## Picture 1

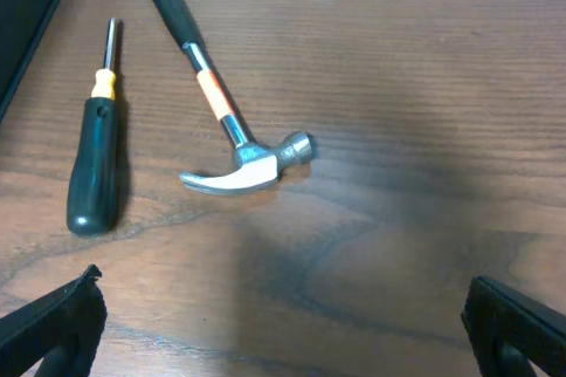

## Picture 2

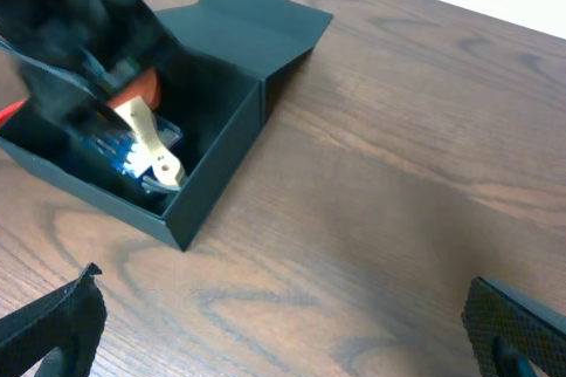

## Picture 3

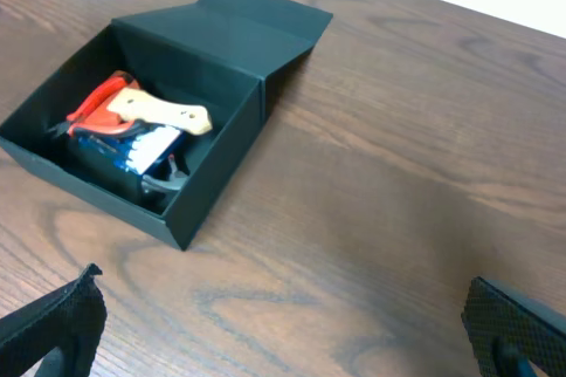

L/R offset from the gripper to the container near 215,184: 6.9 centimetres left
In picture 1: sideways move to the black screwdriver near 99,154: 9.2 centimetres left
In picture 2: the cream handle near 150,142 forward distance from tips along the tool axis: 29.9 centimetres
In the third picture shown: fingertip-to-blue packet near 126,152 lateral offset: 16.6 centimetres left
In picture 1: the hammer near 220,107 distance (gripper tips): 13.8 centimetres
